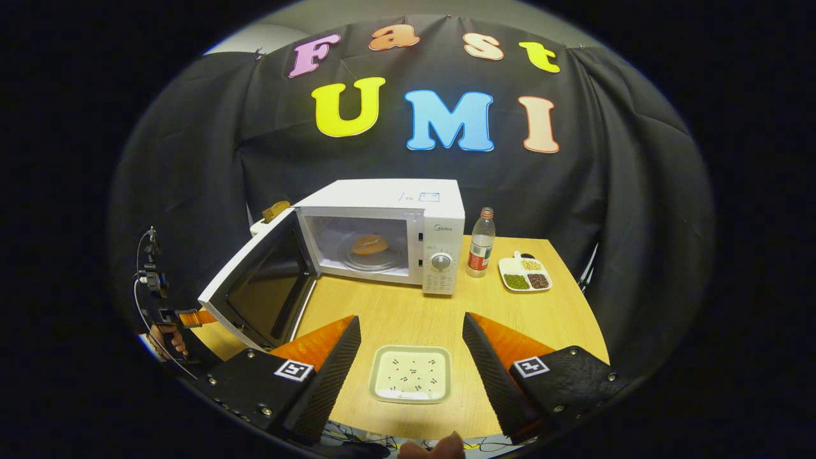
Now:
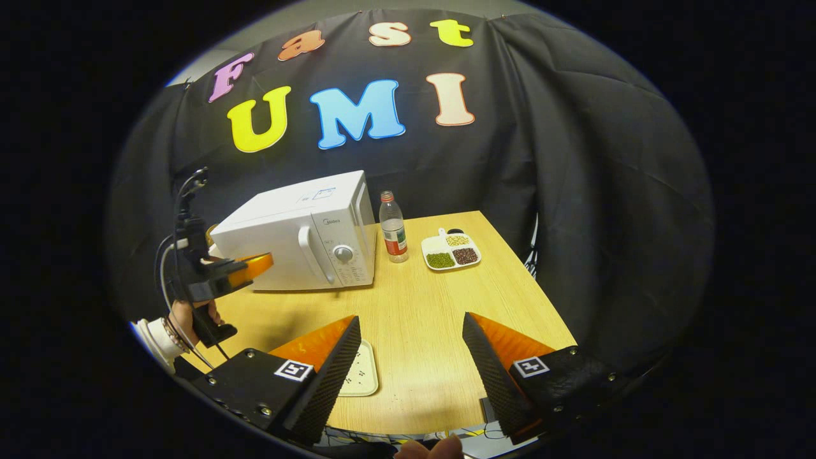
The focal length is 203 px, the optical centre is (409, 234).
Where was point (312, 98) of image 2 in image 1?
[407, 96]
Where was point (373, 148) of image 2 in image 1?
[460, 158]
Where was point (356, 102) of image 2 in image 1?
[450, 109]
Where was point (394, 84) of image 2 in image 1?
[489, 99]
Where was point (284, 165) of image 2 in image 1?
[366, 157]
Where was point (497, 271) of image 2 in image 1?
[563, 299]
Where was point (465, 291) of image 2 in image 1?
[535, 313]
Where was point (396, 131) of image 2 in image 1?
[485, 147]
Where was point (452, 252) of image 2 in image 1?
[527, 276]
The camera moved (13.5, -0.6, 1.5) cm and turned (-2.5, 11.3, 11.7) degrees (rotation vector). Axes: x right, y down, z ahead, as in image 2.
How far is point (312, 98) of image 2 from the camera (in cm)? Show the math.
In image 1: (407, 96)
Lens distortion: too large to triangulate
Depth ≈ 55.2 cm
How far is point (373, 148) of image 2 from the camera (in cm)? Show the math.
In image 1: (460, 158)
Lens distortion: too large to triangulate
Depth ≈ 69.1 cm
